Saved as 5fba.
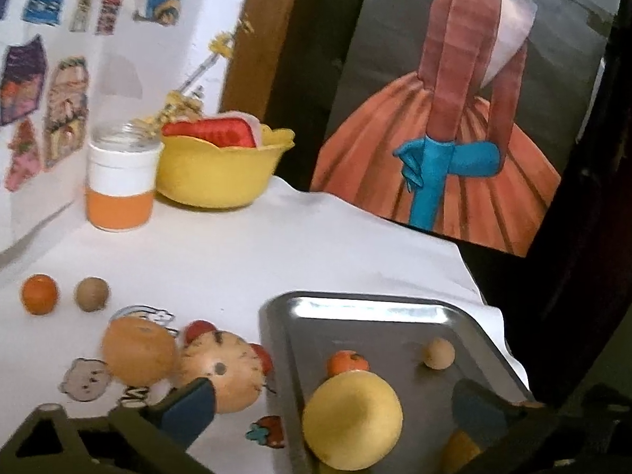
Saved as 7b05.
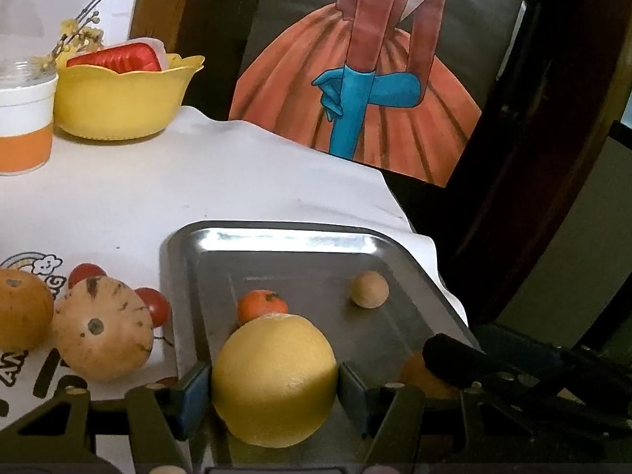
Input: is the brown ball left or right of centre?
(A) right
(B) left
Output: B
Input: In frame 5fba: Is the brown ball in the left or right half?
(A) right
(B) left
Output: B
